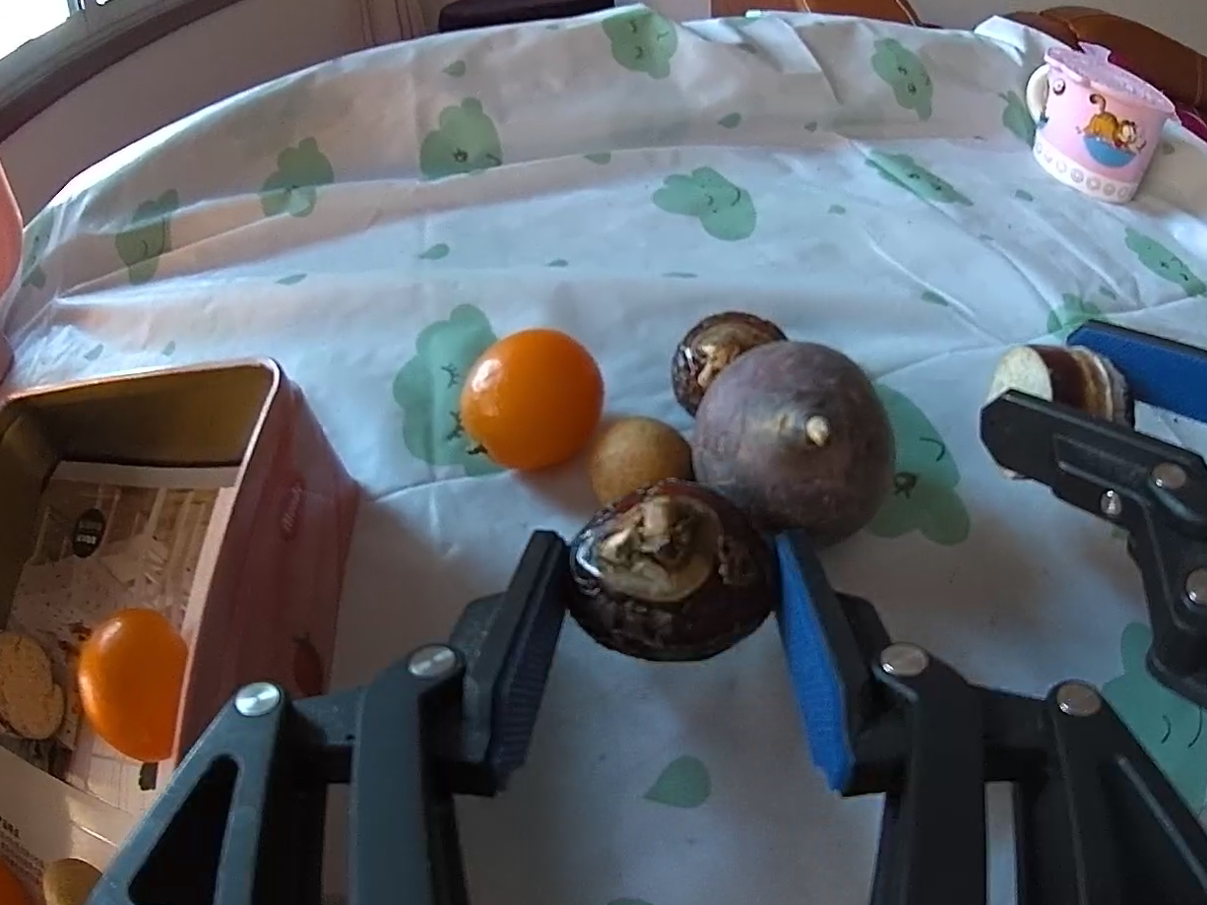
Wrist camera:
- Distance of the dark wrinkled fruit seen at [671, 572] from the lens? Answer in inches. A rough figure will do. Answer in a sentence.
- I'd estimate 4 inches.
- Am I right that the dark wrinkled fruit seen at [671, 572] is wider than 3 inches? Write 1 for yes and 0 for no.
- 0
